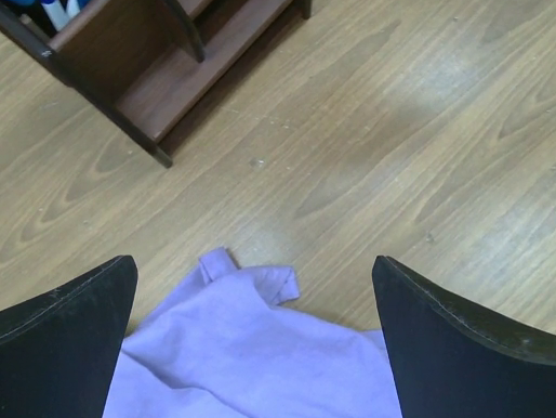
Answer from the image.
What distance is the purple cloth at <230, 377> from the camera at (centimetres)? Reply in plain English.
The purple cloth at <230, 377> is at a depth of 31.4 cm.
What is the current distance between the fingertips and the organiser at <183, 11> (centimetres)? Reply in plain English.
Straight-line range from the fingertips to the organiser at <183, 11>: 20.1 cm.
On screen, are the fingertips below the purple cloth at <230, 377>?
No.
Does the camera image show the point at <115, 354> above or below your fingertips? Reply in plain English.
The point at <115, 354> appears below the fingertips in the camera image.
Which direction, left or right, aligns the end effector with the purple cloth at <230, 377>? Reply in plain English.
In the photo, the purple cloth at <230, 377> is found to the left of the gripper.
